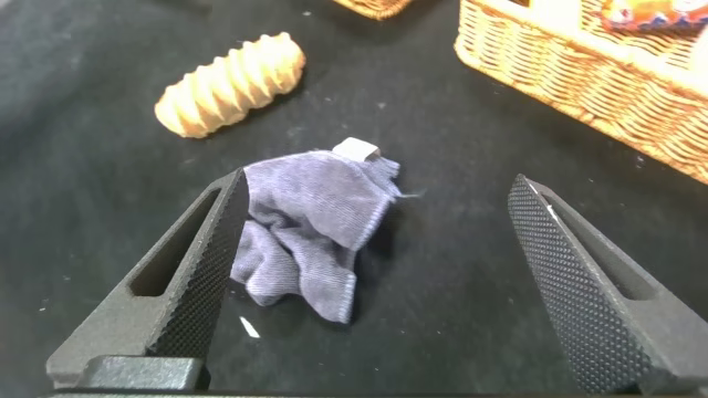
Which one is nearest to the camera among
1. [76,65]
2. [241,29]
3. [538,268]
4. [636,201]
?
[538,268]

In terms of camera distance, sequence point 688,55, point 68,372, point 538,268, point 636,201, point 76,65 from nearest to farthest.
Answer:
point 68,372, point 538,268, point 636,201, point 688,55, point 76,65

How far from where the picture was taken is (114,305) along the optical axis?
77 mm

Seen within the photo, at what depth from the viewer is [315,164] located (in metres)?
0.237

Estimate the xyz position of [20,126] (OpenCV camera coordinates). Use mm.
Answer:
(-399, -92, 429)

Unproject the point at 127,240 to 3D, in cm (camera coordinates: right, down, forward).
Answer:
(-20.0, 3.4, 32.0)

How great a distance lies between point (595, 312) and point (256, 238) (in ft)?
0.656

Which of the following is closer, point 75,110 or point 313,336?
point 313,336

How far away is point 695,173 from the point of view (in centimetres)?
22.3

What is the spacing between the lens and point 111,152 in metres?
0.372

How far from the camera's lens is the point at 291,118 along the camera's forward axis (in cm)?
33.0

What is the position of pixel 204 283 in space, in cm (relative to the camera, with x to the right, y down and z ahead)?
(-3.8, 2.1, 9.2)

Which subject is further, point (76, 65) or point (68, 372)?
point (76, 65)

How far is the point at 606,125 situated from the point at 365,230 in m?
0.184

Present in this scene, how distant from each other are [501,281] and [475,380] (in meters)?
0.063

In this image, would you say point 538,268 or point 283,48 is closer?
point 538,268

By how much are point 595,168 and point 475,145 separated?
81 millimetres

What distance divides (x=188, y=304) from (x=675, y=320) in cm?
10.6

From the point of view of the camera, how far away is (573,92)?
0.247 m

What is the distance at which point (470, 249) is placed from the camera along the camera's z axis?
243 millimetres

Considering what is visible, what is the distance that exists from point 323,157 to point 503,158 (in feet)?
0.434

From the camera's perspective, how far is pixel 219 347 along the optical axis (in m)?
0.259

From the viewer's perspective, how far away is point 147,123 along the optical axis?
0.376 meters
